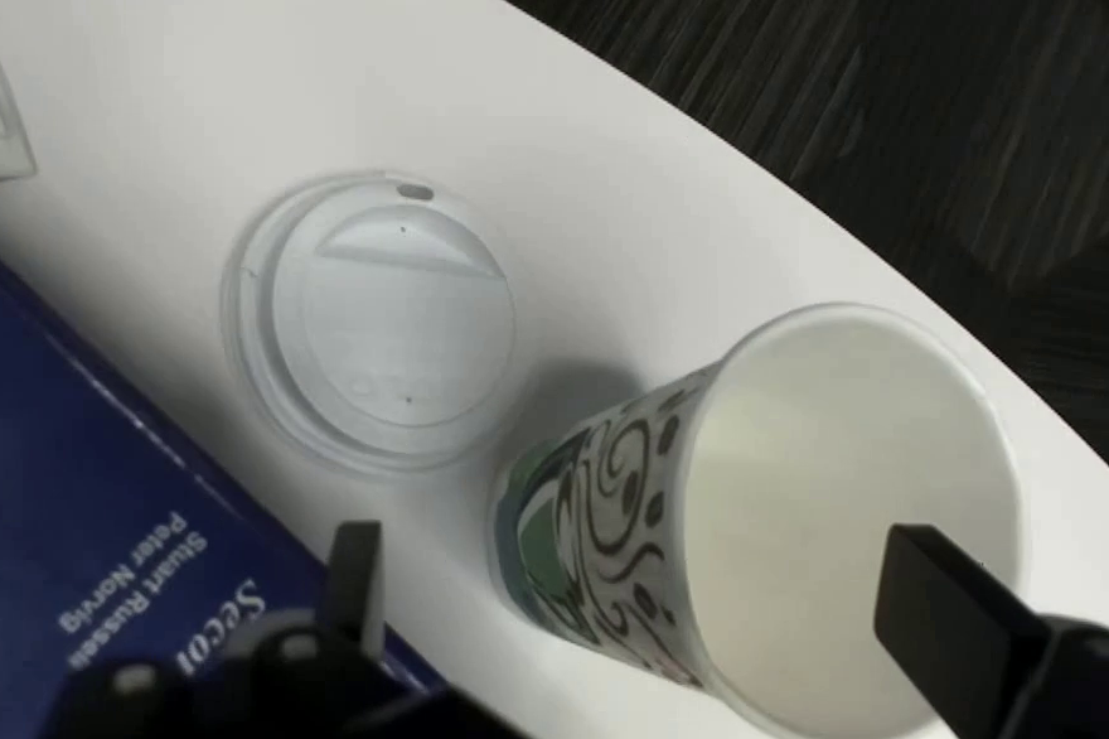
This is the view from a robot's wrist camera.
the white cup lid at (371, 289) real width: 0.08 m
